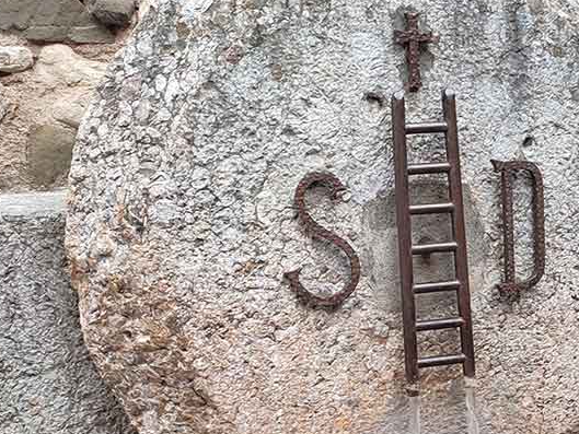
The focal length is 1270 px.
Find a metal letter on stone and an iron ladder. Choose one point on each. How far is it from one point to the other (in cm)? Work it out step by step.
Metal letter on stone: pixel (327, 238), depth ≈ 180.1 cm
Iron ladder: pixel (430, 244), depth ≈ 182.7 cm
Difference across the image ≈ 14.6 cm
Depth difference = 182.7 - 180.1 = 2.6 cm
Straight-line distance = √(difference across the image² + depth difference²) = √(14.6² + 2.6²) = 14.8 cm
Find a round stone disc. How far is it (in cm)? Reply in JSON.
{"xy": [324, 107], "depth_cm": 178.2}
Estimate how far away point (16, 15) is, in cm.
235.4
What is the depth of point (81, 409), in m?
1.946
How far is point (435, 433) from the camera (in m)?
1.902
